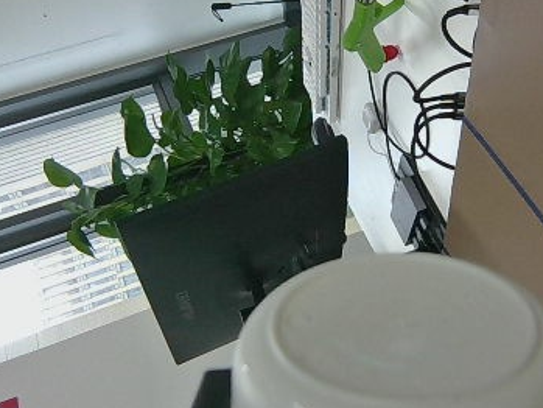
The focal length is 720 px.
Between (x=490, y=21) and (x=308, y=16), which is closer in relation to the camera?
(x=490, y=21)

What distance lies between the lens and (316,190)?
1016mm

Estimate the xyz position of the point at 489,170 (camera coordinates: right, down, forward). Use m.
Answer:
(0.221, -0.033, 0.720)

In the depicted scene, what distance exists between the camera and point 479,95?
68.3cm

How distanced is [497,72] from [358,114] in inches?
27.41

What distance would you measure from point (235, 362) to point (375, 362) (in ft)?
0.080

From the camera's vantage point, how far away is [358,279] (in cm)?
13.3

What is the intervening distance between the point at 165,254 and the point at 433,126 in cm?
39.7

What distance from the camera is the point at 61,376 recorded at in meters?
2.597

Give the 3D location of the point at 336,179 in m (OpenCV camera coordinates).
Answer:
(0.092, -0.034, 1.015)

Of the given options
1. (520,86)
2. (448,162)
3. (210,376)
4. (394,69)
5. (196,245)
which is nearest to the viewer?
(210,376)

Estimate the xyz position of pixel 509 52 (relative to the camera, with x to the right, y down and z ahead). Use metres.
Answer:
(0.206, -0.131, 0.603)

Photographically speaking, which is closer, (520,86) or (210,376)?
(210,376)

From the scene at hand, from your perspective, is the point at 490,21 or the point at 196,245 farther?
the point at 196,245

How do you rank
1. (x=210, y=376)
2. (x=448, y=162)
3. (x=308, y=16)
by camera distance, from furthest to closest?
(x=308, y=16) → (x=448, y=162) → (x=210, y=376)

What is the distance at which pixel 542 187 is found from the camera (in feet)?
2.065

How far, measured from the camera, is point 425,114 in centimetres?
84.4

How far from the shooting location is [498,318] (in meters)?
0.120

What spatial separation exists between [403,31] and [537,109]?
0.437 metres

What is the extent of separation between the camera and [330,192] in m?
1.030

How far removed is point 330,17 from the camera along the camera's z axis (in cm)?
123.3

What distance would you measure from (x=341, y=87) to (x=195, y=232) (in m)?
0.528

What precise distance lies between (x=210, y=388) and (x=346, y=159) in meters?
0.848
